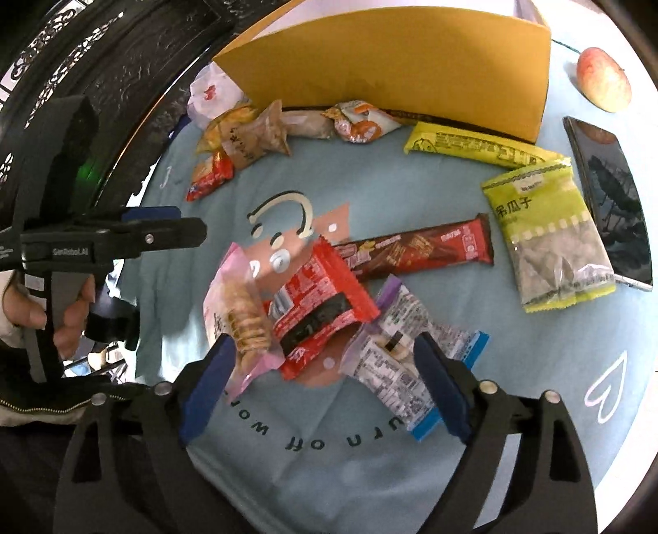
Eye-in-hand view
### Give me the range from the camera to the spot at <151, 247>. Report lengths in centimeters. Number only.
11.5

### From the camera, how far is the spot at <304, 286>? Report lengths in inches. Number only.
6.3

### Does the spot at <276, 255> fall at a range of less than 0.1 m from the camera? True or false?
false

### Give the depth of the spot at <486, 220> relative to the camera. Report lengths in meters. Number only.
0.144

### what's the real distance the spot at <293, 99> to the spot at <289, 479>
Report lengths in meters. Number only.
0.363

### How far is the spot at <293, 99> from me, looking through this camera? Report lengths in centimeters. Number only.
23.4

